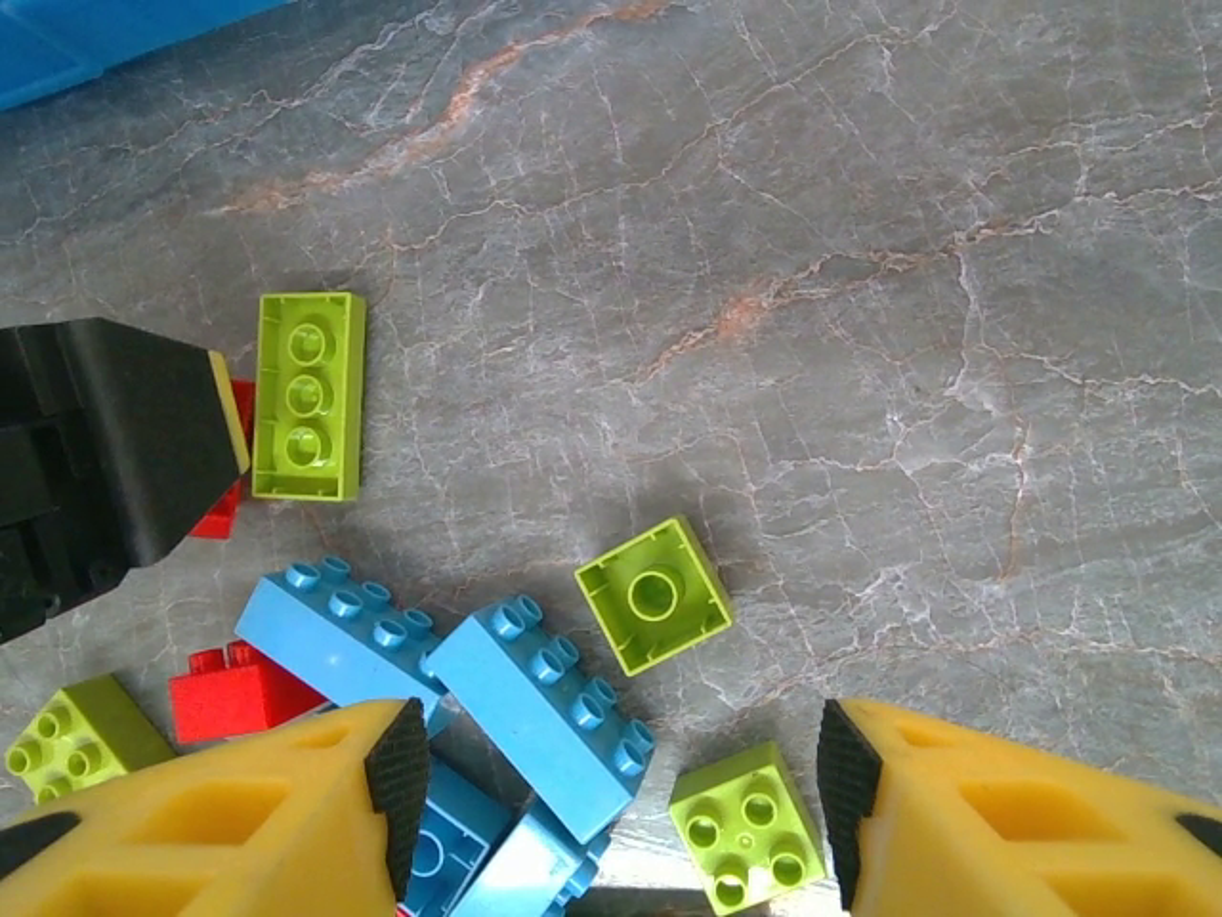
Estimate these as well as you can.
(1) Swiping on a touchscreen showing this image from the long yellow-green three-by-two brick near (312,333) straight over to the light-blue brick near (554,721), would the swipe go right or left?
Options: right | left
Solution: right
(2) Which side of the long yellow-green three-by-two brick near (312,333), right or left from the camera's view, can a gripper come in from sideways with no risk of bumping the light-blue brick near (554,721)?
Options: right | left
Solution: left
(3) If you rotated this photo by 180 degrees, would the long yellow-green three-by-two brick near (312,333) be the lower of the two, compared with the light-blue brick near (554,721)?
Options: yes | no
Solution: yes
